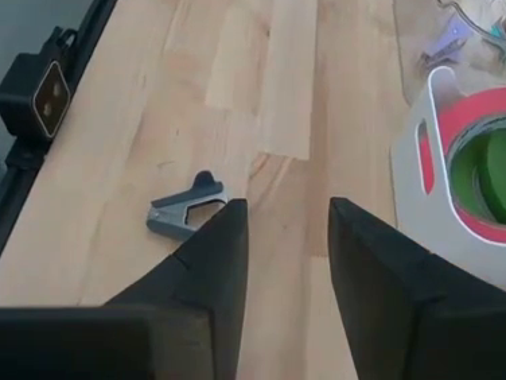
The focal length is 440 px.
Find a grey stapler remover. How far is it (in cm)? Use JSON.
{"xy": [185, 205], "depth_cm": 29.7}
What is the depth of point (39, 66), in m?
0.296
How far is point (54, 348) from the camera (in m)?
0.036
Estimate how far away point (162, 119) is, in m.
0.353
